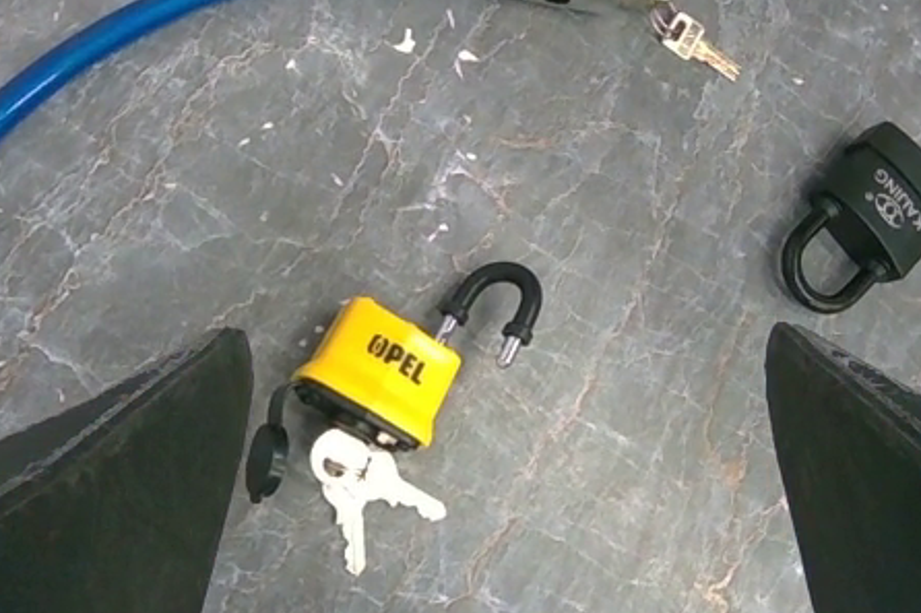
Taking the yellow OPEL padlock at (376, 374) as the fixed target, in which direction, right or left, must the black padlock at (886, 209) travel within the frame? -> left
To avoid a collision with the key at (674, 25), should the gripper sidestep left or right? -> left
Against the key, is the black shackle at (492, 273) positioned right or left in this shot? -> left
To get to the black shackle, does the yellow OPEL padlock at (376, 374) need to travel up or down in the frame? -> up
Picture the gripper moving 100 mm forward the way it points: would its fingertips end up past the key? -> no
